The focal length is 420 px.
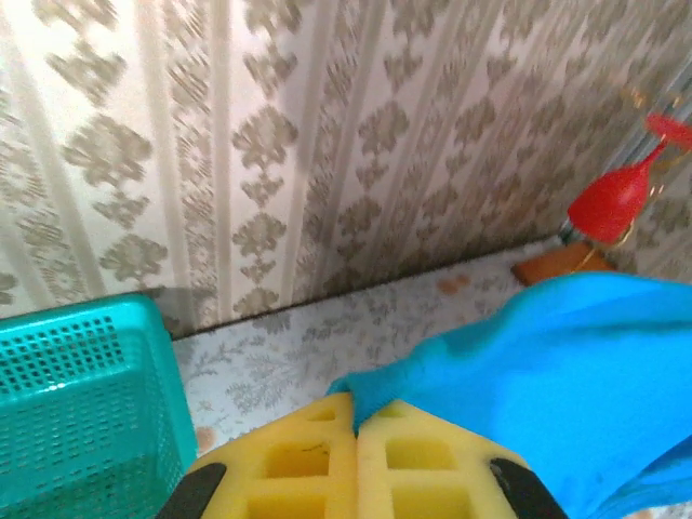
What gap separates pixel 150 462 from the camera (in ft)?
1.519

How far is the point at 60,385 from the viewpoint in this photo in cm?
49.4

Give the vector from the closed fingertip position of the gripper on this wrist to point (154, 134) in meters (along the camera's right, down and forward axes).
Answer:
(-0.173, -0.144, 0.273)

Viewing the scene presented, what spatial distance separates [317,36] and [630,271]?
2.602 feet

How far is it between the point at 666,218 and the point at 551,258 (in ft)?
0.677

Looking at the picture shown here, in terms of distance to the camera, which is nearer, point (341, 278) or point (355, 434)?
point (355, 434)

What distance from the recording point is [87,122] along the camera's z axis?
0.335 metres

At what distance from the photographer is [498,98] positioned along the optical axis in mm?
534

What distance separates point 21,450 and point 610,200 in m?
0.786

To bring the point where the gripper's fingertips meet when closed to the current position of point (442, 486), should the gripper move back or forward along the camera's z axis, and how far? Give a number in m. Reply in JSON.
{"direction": "back", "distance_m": 0.035}

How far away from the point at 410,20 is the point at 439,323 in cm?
44.8

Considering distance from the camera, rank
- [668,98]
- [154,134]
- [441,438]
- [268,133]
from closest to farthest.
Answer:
[441,438], [154,134], [268,133], [668,98]

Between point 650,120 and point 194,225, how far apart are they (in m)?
0.579

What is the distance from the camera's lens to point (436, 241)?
0.721 m

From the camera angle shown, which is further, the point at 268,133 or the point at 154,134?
the point at 268,133

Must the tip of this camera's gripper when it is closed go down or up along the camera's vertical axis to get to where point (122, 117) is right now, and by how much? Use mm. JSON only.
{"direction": "up", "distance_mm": 152}

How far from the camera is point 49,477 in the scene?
1.426 feet

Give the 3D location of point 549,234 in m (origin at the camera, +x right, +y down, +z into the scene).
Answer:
(0.438, -0.057, 0.918)

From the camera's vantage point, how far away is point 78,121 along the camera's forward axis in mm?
331

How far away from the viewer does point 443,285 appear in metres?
0.744

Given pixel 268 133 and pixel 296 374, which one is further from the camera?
pixel 296 374

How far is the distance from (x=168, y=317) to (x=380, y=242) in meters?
0.317

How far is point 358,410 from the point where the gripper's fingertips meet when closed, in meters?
0.015

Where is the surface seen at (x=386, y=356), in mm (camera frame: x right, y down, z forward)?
(54, 142, 623)

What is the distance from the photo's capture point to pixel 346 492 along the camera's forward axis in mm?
57

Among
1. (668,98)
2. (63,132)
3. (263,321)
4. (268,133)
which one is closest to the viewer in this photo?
(63,132)

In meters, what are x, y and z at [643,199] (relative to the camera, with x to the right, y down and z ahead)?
(0.415, -0.086, 0.588)
